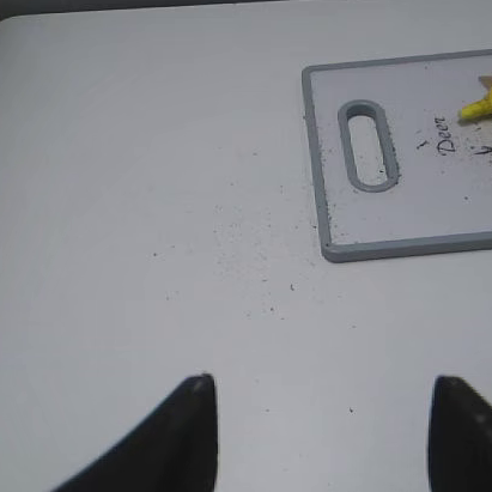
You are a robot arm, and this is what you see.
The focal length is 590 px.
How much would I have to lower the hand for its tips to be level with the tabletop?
8.7 in
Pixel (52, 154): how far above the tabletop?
0.0 in
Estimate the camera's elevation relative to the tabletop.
13.2 in
